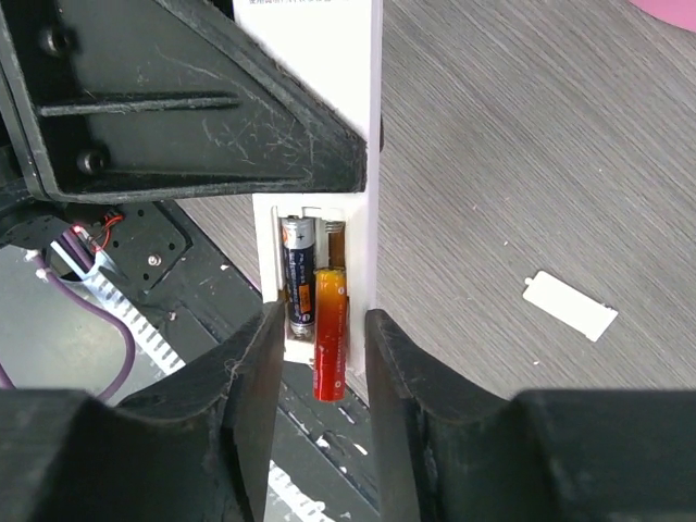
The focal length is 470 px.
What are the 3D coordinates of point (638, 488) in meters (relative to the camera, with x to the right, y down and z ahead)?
(0.019, 0.015, 0.031)

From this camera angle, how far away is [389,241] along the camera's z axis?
366 mm

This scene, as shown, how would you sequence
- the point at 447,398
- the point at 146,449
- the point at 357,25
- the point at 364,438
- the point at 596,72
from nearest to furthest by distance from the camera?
the point at 146,449 < the point at 447,398 < the point at 357,25 < the point at 596,72 < the point at 364,438

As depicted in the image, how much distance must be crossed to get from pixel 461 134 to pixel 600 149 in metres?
0.093

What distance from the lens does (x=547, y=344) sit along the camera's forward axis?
0.355 meters

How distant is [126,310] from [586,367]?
1.284 feet

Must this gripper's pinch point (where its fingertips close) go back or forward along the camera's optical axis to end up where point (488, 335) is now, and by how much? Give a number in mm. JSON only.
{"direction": "forward", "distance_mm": 214}

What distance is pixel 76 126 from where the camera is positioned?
12.0 cm

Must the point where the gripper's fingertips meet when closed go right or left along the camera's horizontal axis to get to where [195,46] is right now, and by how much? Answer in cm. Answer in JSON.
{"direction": "left", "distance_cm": 2.9}

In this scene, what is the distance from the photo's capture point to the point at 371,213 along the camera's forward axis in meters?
0.134

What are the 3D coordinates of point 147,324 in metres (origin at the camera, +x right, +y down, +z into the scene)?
(-0.186, 0.059, 0.427)

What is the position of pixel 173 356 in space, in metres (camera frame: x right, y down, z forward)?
(-0.162, 0.088, 0.428)

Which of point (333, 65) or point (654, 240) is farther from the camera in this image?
point (654, 240)

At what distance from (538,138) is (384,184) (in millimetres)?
112

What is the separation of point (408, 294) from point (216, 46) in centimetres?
28.3

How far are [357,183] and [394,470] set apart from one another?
2.75 inches

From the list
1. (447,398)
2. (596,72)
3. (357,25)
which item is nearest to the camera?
(447,398)

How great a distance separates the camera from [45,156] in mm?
113

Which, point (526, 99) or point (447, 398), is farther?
point (526, 99)

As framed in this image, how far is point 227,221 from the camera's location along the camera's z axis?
1.288 ft

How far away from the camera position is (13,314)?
461 millimetres

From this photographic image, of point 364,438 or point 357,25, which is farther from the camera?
point 364,438

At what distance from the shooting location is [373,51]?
113 millimetres

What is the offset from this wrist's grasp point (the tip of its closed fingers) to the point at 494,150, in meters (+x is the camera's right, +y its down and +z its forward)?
(0.112, -0.096, 0.188)

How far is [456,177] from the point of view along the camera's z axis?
34.6 cm

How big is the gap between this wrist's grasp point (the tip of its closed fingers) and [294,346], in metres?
0.018

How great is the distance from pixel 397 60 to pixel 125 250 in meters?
0.278
